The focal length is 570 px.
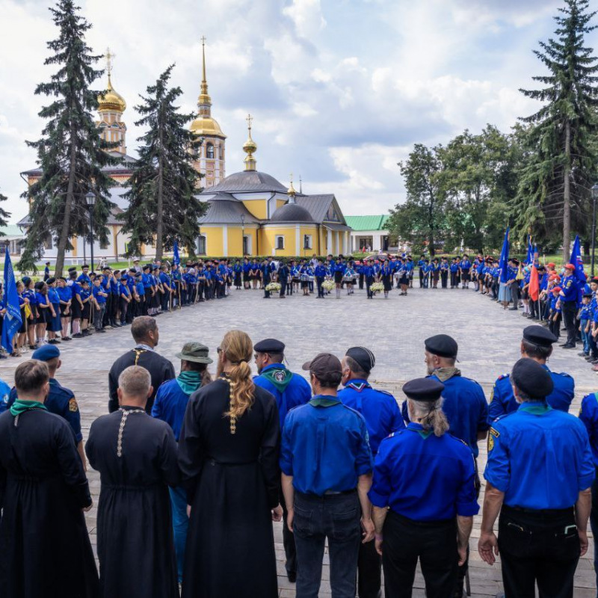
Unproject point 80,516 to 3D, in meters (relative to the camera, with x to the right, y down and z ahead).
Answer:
(-1.49, 1.48, 3.90)

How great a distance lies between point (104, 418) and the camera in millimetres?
3588

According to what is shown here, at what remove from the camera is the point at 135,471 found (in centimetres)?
347

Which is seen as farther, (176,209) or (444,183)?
(444,183)

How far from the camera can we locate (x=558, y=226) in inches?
1401

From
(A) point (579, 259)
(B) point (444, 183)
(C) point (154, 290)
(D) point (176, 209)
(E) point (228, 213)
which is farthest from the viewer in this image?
(E) point (228, 213)

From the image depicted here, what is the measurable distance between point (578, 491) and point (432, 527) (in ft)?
2.99

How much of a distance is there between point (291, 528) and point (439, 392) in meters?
1.33

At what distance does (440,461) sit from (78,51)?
31.6 metres

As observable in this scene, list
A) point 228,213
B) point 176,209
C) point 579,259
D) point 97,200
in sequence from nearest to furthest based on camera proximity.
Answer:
point 579,259 < point 97,200 < point 176,209 < point 228,213

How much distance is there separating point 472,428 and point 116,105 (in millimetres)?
71318

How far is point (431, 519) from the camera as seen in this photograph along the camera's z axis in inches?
129

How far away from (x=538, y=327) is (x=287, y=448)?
2453 millimetres

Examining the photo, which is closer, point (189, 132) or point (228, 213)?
point (189, 132)

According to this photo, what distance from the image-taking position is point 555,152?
34625 mm

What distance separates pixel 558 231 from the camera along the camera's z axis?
117 feet

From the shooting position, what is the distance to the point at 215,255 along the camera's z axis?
196 feet

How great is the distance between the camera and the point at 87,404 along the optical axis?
899cm

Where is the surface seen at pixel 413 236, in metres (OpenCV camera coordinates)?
(10.45, -5.69, 52.22)

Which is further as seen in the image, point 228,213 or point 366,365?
point 228,213

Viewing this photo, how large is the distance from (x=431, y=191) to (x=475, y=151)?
22.8 ft

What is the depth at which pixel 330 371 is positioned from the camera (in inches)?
137

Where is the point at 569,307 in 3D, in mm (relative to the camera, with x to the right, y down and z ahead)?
(6744, 215, 14305)
